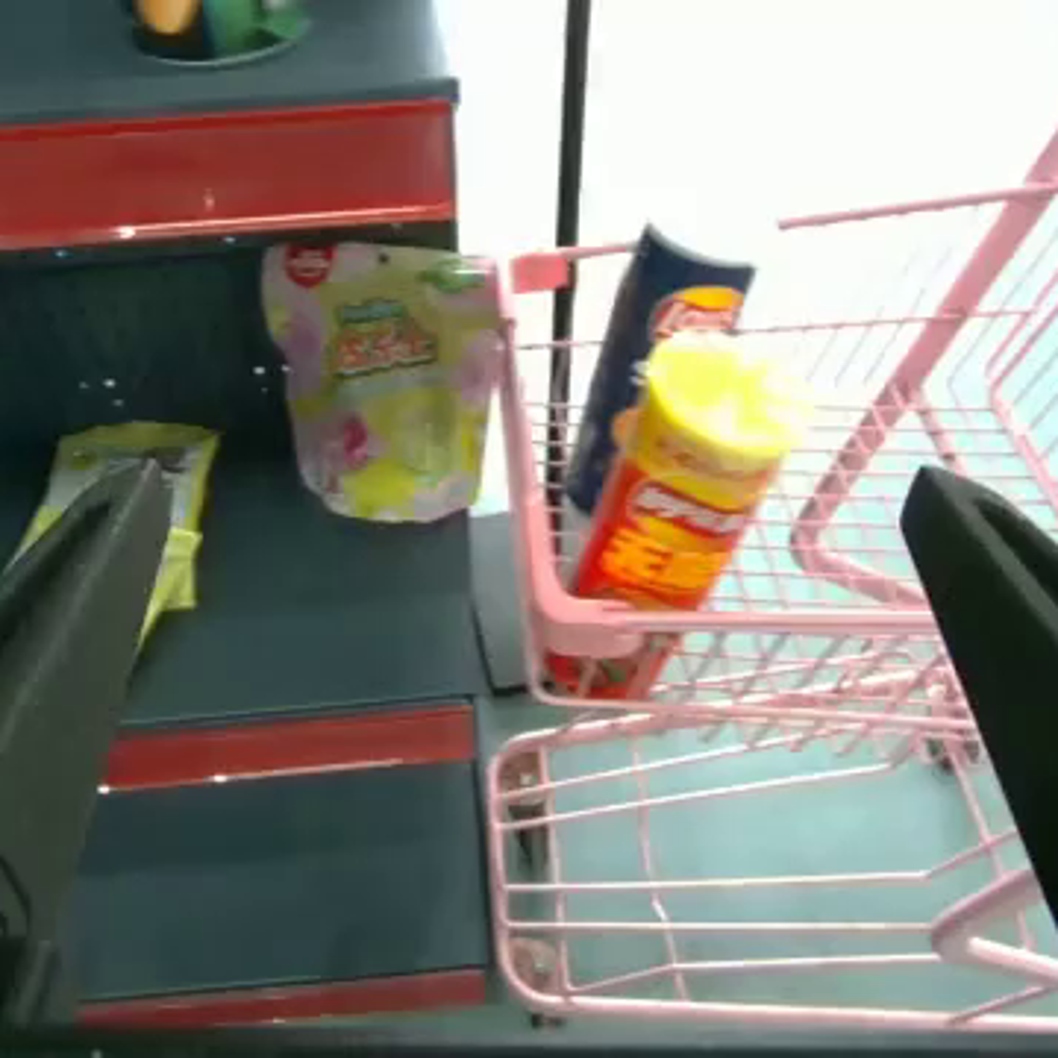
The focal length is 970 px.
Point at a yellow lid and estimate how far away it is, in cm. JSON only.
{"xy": [727, 395], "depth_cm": 38.6}
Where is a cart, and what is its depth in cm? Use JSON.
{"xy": [759, 821], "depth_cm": 114.7}
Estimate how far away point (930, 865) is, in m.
1.110
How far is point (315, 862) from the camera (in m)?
0.983
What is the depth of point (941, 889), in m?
1.083
